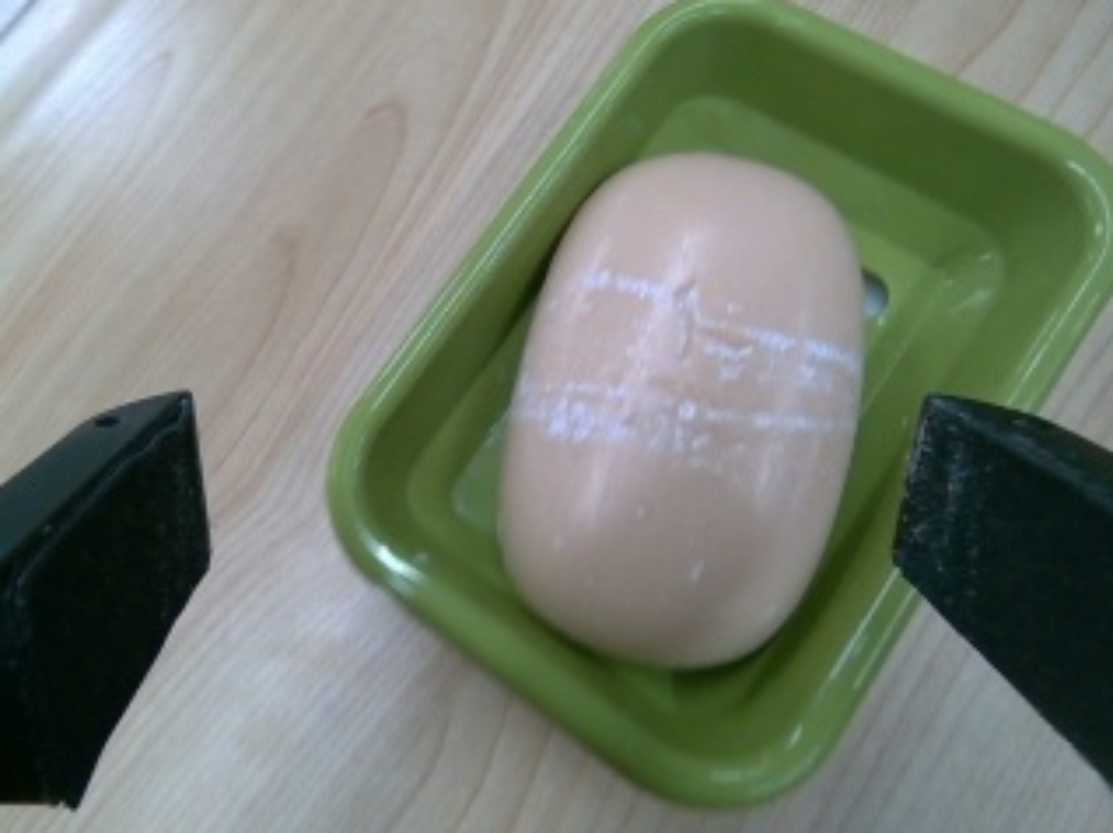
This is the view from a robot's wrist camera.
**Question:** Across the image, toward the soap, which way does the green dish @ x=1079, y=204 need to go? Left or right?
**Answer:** left

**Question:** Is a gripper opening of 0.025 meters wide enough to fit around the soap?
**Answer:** nope

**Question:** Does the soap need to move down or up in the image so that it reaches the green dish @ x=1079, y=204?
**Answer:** up

